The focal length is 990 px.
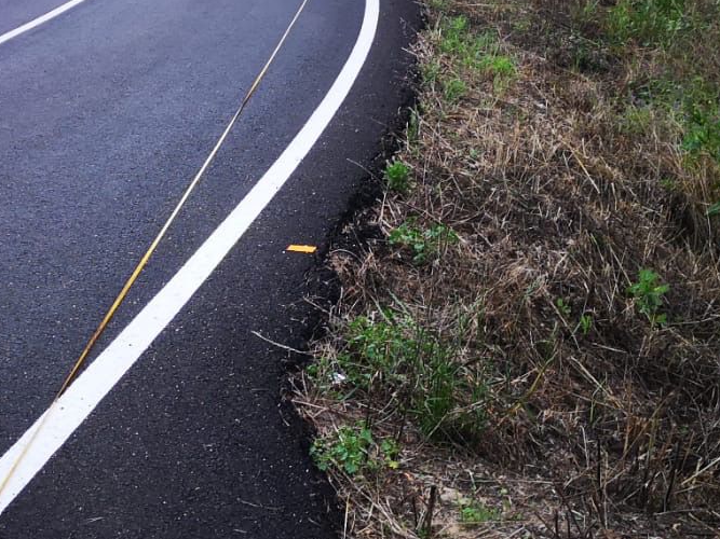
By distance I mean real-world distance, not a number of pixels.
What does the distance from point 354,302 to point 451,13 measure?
24.4 ft

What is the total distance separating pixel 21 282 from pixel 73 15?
7742 mm

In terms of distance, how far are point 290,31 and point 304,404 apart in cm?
756

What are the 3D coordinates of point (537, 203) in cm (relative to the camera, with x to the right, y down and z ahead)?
(96, -38, 572)

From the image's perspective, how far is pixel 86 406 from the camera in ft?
12.5

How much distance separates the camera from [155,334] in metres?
4.39

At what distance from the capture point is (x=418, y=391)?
403 cm

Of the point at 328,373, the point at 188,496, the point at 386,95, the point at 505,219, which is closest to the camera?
the point at 188,496

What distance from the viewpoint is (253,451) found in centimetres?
369

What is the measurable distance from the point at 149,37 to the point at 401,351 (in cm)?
730

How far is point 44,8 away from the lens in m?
12.0

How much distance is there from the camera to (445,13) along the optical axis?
1154cm

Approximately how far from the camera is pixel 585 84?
845cm

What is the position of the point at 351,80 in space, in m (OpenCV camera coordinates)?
(-0.10, -1.67, 8.74)

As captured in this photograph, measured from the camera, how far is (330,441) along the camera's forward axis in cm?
378

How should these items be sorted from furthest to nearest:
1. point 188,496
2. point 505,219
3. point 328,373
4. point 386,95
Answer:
point 386,95 > point 505,219 > point 328,373 > point 188,496

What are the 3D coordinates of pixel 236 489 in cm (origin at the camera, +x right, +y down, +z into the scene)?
(-44, 77, 347)

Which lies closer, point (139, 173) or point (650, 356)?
point (650, 356)

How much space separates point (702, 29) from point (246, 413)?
7.30 meters

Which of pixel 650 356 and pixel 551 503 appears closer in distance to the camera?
pixel 551 503

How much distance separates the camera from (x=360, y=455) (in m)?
3.67

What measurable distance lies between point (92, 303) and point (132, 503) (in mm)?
1526

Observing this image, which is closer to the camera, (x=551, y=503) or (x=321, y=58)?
(x=551, y=503)
